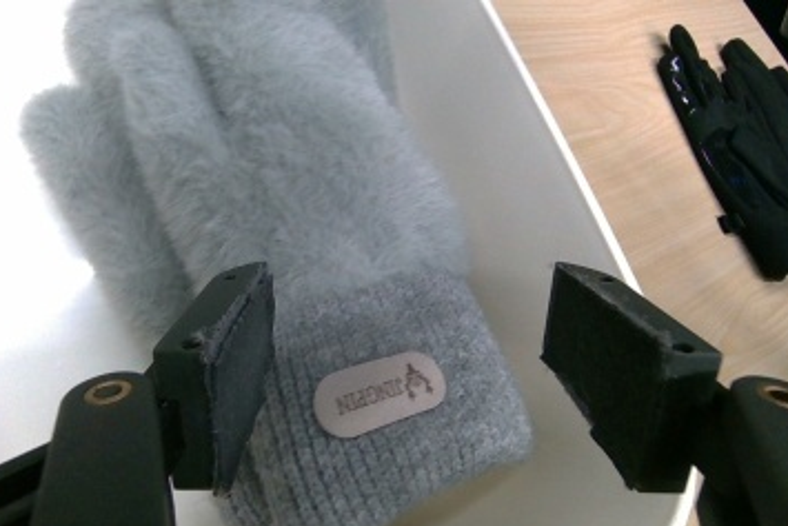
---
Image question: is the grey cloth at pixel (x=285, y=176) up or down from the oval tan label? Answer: up
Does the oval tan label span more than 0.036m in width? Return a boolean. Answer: false
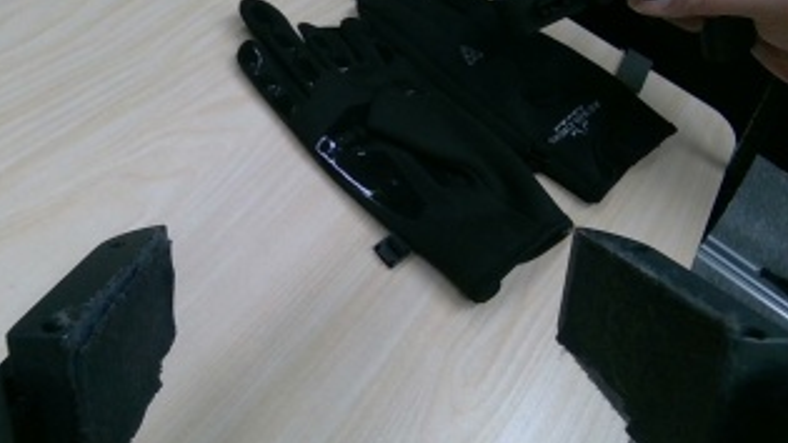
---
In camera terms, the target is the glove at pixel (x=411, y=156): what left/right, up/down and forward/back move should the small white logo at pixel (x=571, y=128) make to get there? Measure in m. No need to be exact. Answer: 0.10m to the left / 0.02m down / 0.04m back
